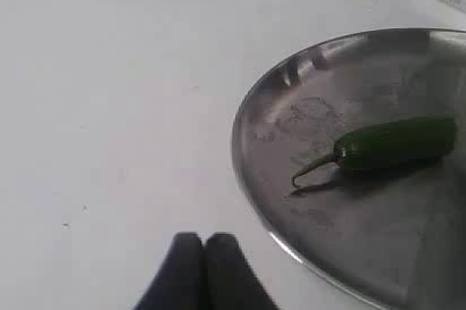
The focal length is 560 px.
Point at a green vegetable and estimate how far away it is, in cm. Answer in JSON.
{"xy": [424, 137], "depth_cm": 33.1}
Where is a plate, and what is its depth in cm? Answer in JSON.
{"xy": [450, 243], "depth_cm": 28.9}
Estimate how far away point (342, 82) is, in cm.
39.4
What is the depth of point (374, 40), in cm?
42.7
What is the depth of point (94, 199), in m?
0.34
